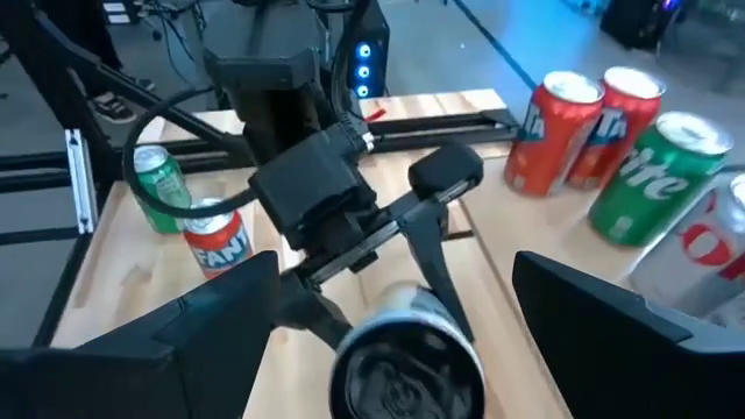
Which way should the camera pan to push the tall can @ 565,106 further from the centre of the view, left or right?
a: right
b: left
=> b
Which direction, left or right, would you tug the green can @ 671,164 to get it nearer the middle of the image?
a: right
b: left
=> b
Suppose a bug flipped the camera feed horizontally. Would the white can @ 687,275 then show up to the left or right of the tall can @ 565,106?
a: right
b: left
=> b
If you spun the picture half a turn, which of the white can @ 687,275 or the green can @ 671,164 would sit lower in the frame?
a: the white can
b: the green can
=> b
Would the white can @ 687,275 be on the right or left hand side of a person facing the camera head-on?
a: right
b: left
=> b
